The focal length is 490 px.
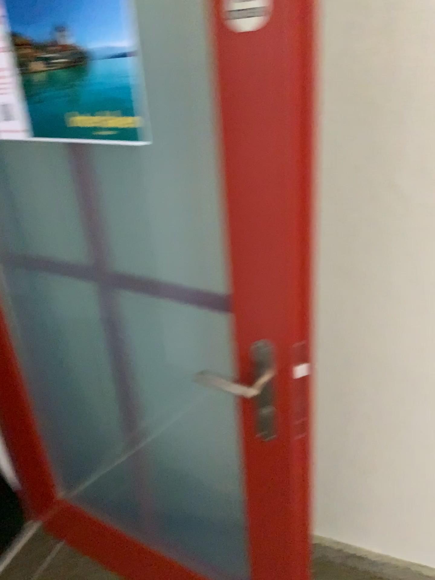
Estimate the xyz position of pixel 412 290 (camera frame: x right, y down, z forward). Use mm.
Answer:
(463, 15, 1148)

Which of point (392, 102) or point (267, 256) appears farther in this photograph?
point (392, 102)

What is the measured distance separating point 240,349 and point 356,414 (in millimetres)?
666

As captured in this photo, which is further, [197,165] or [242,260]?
[197,165]

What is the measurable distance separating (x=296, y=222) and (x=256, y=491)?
62 cm

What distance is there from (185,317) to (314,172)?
438mm

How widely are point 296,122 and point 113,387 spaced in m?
0.85

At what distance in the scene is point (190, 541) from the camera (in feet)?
4.71

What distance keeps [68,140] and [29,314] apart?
63 cm

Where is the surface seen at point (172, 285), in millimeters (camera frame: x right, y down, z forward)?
(-92, 4, 1006)

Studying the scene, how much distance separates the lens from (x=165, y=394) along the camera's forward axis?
119 centimetres

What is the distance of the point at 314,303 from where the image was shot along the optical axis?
1.26 metres

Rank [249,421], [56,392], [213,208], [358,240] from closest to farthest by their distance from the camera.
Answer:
[249,421], [358,240], [213,208], [56,392]

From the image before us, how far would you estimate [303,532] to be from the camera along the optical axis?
1.06 m

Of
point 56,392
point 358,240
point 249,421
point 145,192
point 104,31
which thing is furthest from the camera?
point 56,392

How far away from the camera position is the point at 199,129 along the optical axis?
1.16 meters

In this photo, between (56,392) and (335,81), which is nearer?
(335,81)

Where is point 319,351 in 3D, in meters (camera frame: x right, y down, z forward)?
(0.28, 0.19, 1.34)

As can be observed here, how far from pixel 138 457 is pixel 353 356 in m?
0.67

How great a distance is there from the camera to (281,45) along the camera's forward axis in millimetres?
655

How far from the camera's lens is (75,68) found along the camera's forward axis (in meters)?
0.88

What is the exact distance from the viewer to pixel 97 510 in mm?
1598

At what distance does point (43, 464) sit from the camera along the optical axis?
1.67 m
